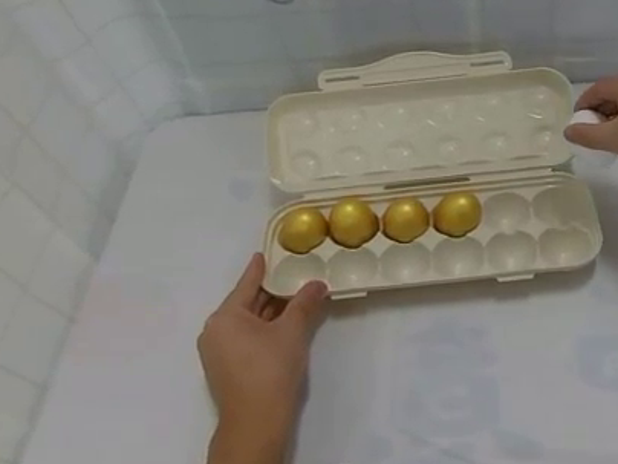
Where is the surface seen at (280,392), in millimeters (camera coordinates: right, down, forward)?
(-16, 125, 552)

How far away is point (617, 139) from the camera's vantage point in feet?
1.657

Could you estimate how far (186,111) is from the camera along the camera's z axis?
2.839ft

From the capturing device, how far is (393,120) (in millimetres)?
695

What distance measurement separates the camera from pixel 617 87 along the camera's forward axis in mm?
513

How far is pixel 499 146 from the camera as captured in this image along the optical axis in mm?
681

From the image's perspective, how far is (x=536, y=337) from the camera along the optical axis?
23.15 inches

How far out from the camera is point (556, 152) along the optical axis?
657 millimetres

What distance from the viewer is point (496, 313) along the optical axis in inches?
24.21

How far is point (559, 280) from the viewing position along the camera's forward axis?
61.5 cm
